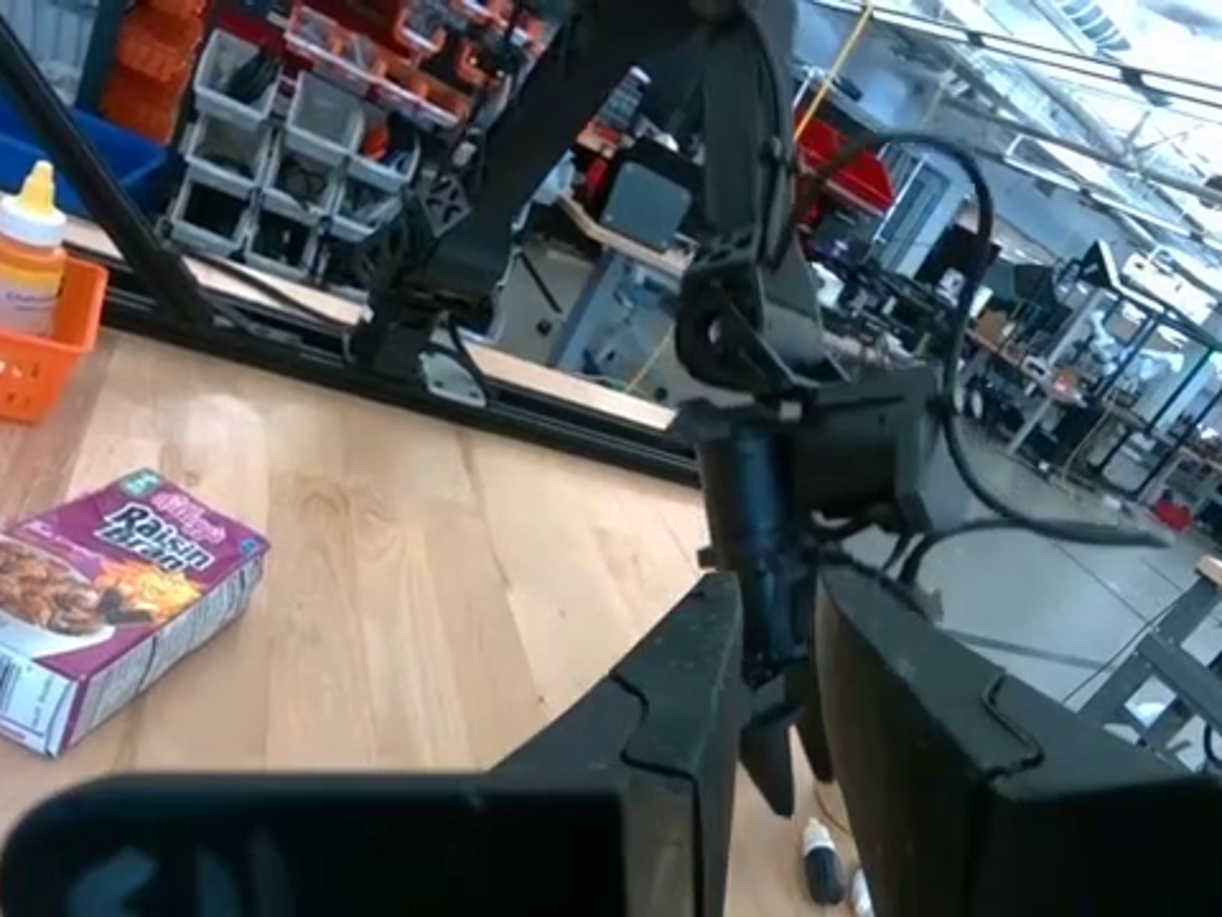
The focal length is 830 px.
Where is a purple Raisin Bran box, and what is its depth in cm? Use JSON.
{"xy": [42, 622], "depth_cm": 29.2}
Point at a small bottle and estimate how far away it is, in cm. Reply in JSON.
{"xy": [19, 253], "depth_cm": 42.3}
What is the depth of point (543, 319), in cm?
356.5
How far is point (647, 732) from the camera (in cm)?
6.3
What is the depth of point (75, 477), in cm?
41.6
